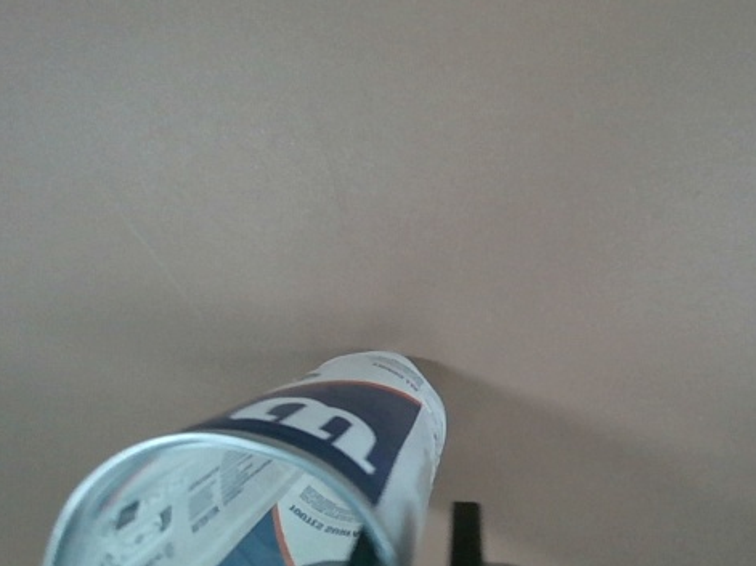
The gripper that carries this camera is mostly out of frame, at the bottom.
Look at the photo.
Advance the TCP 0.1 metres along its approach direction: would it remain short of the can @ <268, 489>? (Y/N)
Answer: N
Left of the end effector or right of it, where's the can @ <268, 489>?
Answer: left
